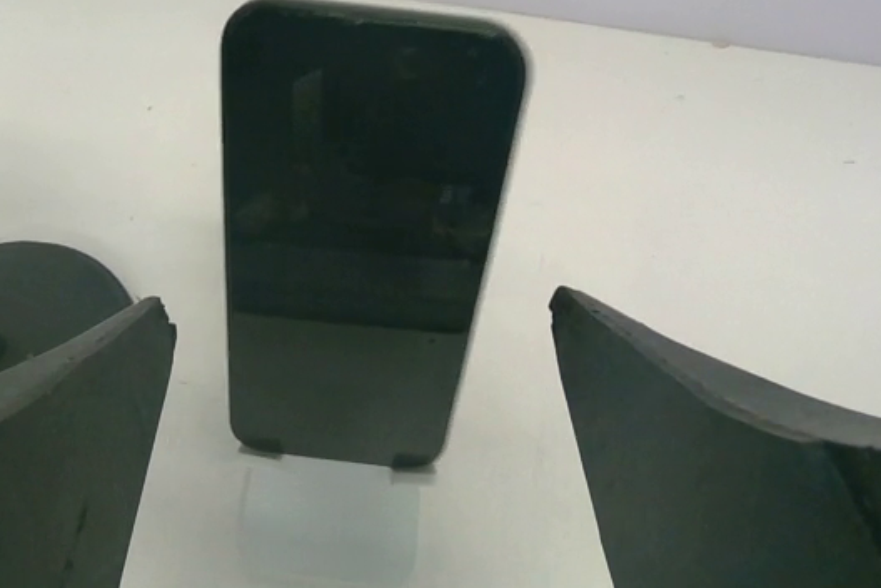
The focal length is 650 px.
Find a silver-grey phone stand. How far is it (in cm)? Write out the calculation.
Pixel: (327, 535)
Opposite edges: (240, 516), (417, 528)
Apparent span = √((417 − 240)² + (528 − 516)²) = 177 px
Physical span ≈ 6.7 cm
Distance = focal length × physical span / apparent span = 650 × 6.7 / 177 = 24.6 cm
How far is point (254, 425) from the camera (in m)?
0.212
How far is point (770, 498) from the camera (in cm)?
7.0
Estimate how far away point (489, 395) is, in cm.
27.5
